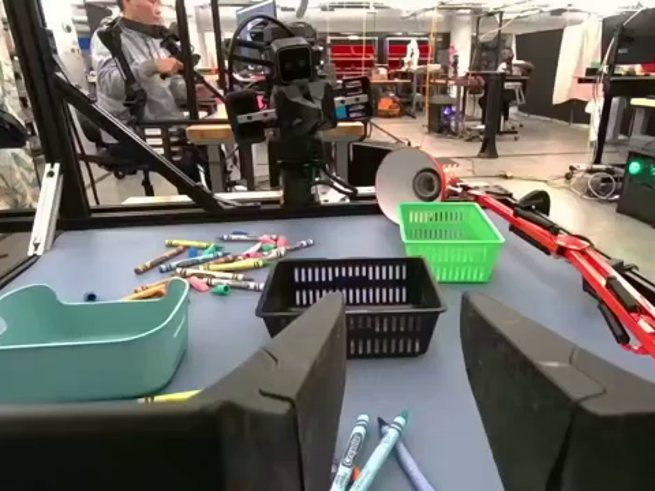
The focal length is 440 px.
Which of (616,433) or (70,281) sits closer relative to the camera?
(616,433)

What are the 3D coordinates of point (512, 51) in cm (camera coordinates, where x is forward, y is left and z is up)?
(376.0, -161.4, 169.5)

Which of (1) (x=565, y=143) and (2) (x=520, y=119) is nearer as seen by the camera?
(1) (x=565, y=143)

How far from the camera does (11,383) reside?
12.88 inches

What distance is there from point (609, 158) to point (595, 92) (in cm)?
64.8

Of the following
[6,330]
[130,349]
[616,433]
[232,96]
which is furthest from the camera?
[232,96]

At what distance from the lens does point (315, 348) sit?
7.6 centimetres

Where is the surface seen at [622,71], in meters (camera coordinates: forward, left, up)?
(2.875, -2.014, 1.187)

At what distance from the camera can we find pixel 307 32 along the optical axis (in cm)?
58.0

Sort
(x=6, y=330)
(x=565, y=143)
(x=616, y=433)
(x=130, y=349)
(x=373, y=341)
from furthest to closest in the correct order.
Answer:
(x=565, y=143), (x=6, y=330), (x=373, y=341), (x=130, y=349), (x=616, y=433)

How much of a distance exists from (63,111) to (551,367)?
76.8 centimetres

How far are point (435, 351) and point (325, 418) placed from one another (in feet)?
1.05

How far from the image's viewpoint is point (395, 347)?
361 mm

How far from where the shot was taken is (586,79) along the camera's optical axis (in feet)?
9.83

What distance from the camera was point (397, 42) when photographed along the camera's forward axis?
150.93 inches

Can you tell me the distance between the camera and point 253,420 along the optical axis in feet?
0.15

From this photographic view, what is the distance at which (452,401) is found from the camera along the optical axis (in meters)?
0.32

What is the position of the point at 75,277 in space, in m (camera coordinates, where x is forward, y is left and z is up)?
(0.554, 0.300, -0.038)

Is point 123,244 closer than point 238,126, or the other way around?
point 238,126

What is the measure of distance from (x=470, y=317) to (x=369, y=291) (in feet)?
1.16

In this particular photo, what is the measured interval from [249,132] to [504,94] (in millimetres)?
3847

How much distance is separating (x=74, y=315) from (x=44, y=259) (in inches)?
9.70

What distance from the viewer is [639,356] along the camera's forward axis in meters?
0.35
